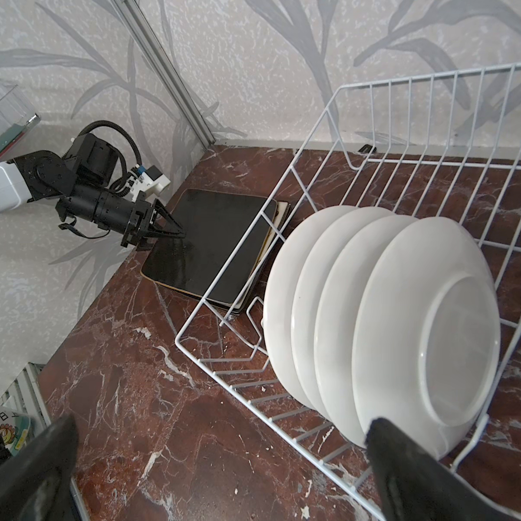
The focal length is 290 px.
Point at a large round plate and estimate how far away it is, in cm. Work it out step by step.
Pixel: (357, 259)
Opposite edges: (330, 419), (377, 220)
Span in pixels = √((377 − 330)² + (419 − 220)²) = 204 px
Real span ≈ 15.7 cm
Depth = focal length × real span / span in pixels = 290 × 15.7 / 204 = 22.3 cm
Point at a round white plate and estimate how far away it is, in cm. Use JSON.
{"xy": [287, 265], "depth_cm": 25.9}
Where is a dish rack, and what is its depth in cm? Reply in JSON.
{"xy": [406, 174], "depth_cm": 45.9}
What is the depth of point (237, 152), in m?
0.739
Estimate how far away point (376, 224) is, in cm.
24.5
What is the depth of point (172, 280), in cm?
54.3
